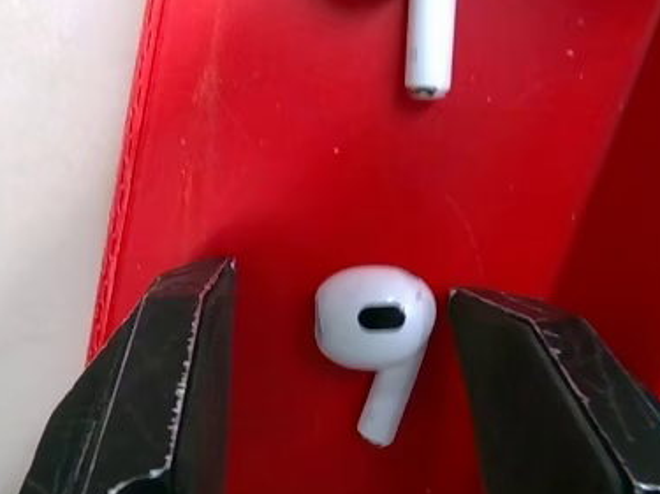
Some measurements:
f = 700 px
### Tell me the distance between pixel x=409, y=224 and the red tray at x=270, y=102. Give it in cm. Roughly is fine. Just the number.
3

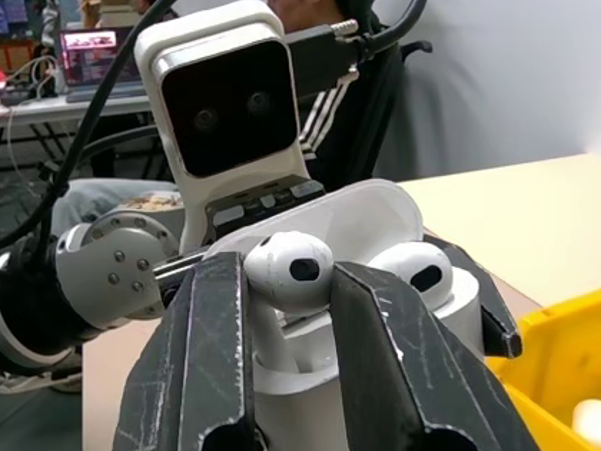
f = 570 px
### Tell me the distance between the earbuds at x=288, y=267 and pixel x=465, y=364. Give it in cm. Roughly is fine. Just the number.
4

